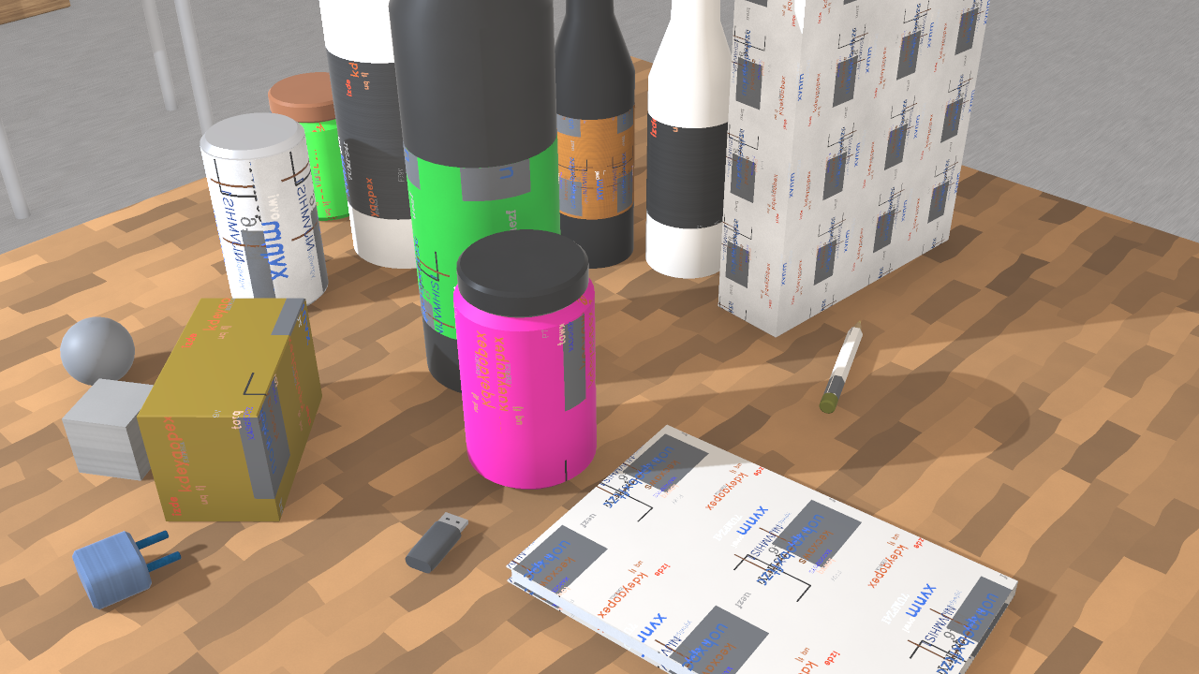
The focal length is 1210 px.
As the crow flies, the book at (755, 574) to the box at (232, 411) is 27.6 centimetres.
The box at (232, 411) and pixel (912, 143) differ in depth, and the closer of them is the box at (232, 411).
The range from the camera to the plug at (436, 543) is 62.3 centimetres.
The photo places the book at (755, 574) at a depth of 59.9 centimetres.
